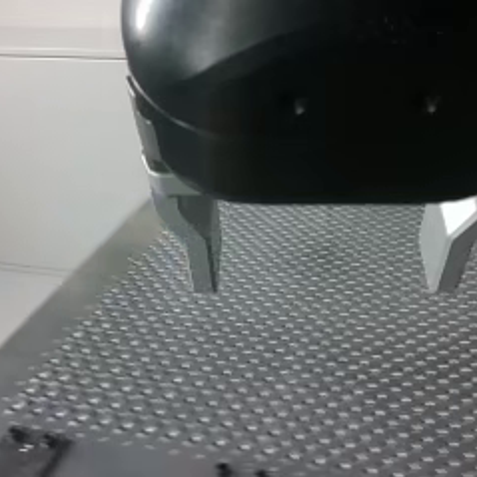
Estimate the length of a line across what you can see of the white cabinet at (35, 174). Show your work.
Physical size ≈ 73.8 cm
Endpoints: (8, 28), (53, 270)
Size in the image = √((53 - 8)² + (270 - 28)²) = 246 px
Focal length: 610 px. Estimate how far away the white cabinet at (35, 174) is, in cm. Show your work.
Depth = focal length × physical size / size in the image = 610 × 73.8 / 246 = 183.0 cm
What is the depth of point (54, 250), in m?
1.952
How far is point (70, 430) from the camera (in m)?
0.494
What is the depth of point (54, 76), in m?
1.617
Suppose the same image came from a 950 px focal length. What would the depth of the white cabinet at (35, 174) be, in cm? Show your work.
Depth = focal length × physical size / size in the image = 950 × 73.8 / 246 = 285.0 cm
